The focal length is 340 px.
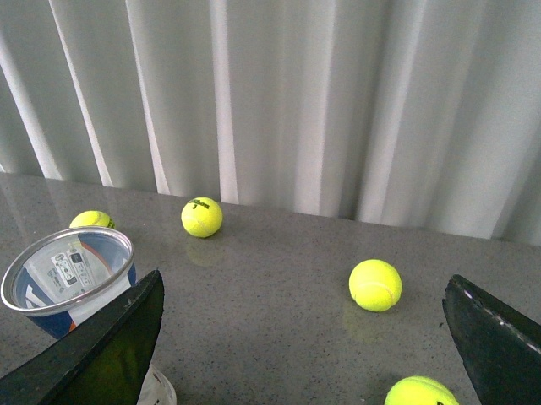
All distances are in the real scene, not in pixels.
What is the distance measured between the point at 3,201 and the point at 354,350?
74.7cm

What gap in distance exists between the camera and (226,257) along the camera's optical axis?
551 millimetres

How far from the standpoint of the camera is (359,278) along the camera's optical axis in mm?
441

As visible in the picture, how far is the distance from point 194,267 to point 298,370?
0.232 m

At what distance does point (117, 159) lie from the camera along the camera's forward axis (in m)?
0.721

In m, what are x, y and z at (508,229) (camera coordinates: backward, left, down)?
(-0.632, -0.451, 0.043)

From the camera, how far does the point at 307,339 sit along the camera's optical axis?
41.4 cm

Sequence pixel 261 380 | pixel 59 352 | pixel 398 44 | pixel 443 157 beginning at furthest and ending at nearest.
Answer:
pixel 443 157 → pixel 398 44 → pixel 261 380 → pixel 59 352

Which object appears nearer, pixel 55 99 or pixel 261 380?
pixel 261 380

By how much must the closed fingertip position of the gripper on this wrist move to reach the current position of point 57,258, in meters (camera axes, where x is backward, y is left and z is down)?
(-0.143, 0.164, 0.016)

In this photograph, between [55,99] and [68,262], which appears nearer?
[68,262]

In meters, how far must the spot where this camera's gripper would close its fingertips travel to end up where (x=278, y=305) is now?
0.378

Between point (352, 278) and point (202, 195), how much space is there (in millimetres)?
415

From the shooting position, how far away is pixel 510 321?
3.00 inches

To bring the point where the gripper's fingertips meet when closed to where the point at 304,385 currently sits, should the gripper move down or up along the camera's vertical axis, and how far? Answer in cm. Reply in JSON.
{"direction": "down", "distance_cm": 17.3}

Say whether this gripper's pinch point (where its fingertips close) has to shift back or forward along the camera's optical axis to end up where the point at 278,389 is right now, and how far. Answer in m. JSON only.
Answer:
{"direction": "forward", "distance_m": 0.259}

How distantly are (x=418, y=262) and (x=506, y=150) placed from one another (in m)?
0.230

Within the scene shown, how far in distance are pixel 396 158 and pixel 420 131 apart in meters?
0.058

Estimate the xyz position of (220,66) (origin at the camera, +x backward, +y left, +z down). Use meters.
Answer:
(-0.547, 0.083, -0.229)

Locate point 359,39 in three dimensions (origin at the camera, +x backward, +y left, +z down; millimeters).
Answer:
(-506, -134, -254)

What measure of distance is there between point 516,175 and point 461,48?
0.233 metres

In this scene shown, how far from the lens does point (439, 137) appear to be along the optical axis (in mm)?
574

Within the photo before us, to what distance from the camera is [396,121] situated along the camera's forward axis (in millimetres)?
544

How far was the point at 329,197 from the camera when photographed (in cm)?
65.0

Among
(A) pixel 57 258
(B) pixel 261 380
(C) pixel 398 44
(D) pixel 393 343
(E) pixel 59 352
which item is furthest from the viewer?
(C) pixel 398 44

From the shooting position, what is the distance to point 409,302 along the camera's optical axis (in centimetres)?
46.9

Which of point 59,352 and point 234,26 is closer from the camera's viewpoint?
point 59,352
